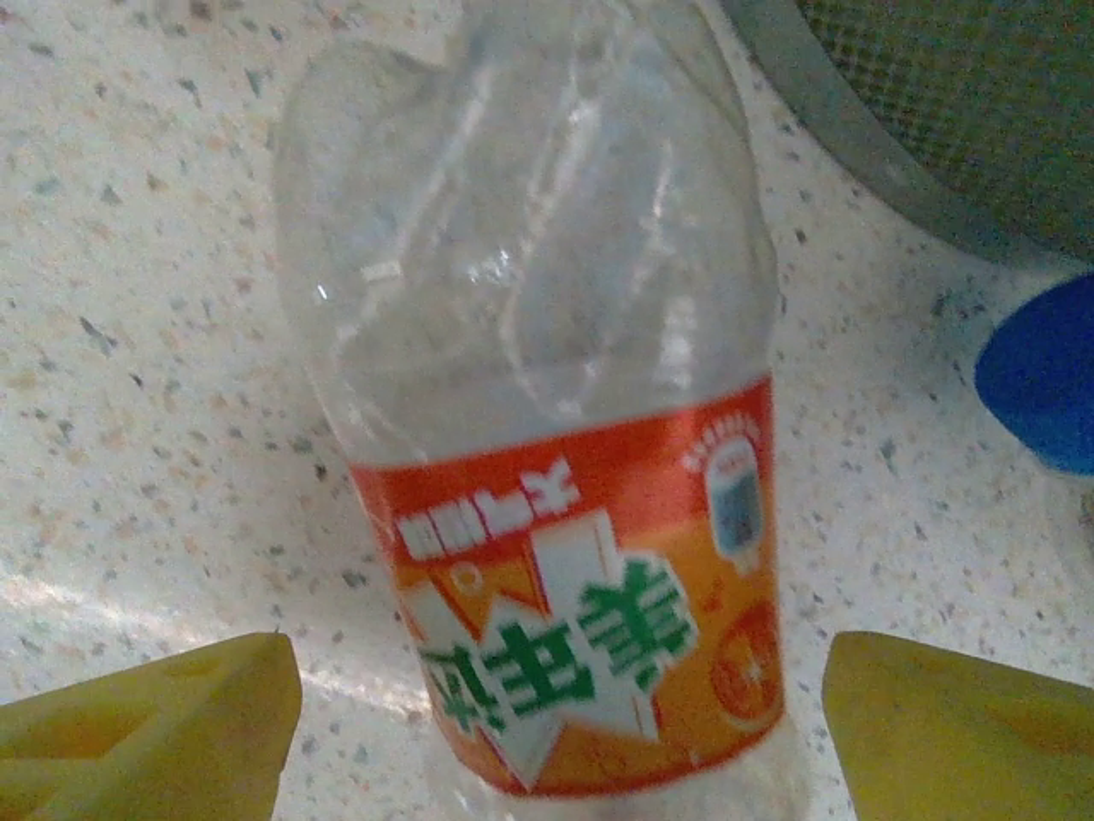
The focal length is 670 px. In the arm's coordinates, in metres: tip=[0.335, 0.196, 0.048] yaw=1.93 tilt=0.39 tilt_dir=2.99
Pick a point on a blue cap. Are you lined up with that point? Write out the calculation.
Blue cap: pixel (1043, 368)
Going straight down, the gripper lands at: (559, 665)
Error right in the image: about 0.082 m
Error up in the image: about 0.040 m
Image right, in the arm's axes = (cos(yaw), sin(yaw)) = (cos(1.93), sin(1.93)) = (-0.352, 0.936)
Image up, in the arm's axes = (-sin(yaw), cos(yaw)) = (-0.936, -0.352)
Move = error right * image right + error up * image up = 0.082 * (-0.352, 0.936) + 0.040 * (-0.936, -0.352) = (-0.066, 0.063) m
Target = tip + move = (0.335, 0.196) + (-0.066, 0.063) = (0.269, 0.259) m
Length of the move = sqrt((-0.066)^2 + 0.063^2) = 0.091 m
Lined up (within 0.02 m)? 0.091 >= 0.02, so no
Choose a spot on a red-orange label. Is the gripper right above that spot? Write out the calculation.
Red-orange label: pixel (564, 565)
Going straight down, the gripper lands at: (559, 665)
Error right in the image: about -0.003 m
Error up in the image: about 0.023 m
Image right, in the arm's axes = (cos(yaw), sin(yaw)) = (cos(1.93), sin(1.93)) = (-0.352, 0.936)
Image up, in the arm's axes = (-sin(yaw), cos(yaw)) = (-0.936, -0.352)
Move = error right * image right + error up * image up = -0.003 * (-0.352, 0.936) + 0.023 * (-0.936, -0.352) = (-0.020, -0.011) m
Target = tip + move = (0.335, 0.196) + (-0.020, -0.011) = (0.315, 0.185) m
Length of the move = sqrt((-0.020)^2 + (-0.011)^2) = 0.023 m
Lined up (within 0.02 m)? 0.023 >= 0.02, so no
